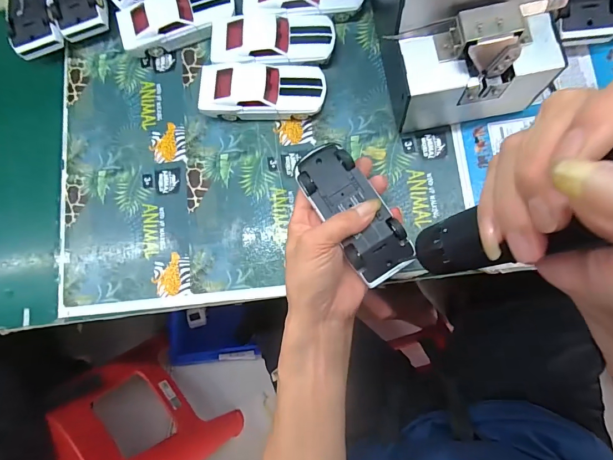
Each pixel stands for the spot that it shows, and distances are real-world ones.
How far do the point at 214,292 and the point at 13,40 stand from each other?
0.357 meters

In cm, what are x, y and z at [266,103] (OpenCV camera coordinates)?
(-4.0, -12.7, 36.1)

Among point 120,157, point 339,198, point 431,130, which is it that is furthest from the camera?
point 120,157

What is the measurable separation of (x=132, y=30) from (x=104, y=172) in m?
0.158

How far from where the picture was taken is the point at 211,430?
2.934ft

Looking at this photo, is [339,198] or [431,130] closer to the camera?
[339,198]

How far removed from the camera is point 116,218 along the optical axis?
39.6 cm

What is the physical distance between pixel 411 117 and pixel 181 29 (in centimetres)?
26.4

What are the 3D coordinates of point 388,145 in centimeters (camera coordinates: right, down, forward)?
(8.4, -8.7, 36.6)

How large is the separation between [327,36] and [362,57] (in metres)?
0.044

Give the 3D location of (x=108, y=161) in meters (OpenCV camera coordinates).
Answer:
(-0.220, -0.077, 0.408)

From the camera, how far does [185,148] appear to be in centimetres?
39.8

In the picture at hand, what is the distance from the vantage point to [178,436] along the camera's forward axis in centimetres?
84.1

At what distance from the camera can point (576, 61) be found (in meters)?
0.350

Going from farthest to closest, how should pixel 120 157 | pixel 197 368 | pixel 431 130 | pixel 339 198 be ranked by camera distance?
pixel 197 368
pixel 120 157
pixel 431 130
pixel 339 198

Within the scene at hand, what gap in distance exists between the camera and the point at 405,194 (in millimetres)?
358

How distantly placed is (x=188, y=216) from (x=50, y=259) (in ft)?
0.532

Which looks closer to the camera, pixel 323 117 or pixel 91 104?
pixel 323 117

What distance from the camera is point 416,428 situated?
0.422m

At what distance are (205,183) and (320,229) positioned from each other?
0.167m

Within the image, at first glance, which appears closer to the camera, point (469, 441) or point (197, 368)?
point (469, 441)

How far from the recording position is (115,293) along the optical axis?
0.385m

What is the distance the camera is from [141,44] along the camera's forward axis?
39.7 centimetres
